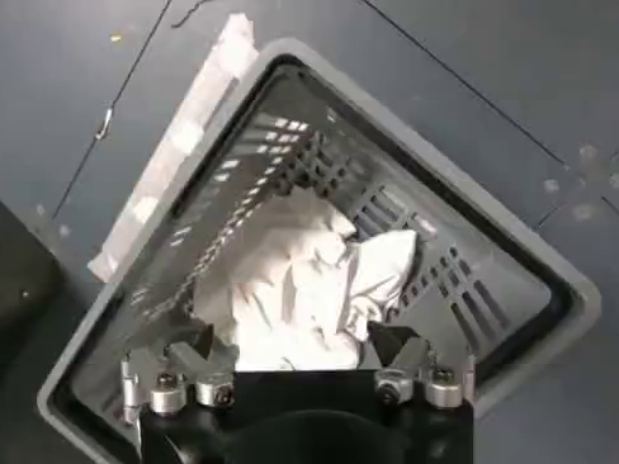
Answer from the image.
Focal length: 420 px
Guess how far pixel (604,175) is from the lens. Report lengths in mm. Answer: 492mm, roughly.
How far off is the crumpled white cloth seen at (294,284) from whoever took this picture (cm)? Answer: I'd say 51.4cm.
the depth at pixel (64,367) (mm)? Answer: The camera is 385mm from pixel (64,367).
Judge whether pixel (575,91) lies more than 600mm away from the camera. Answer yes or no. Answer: no
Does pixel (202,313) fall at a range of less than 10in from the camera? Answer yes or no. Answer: no
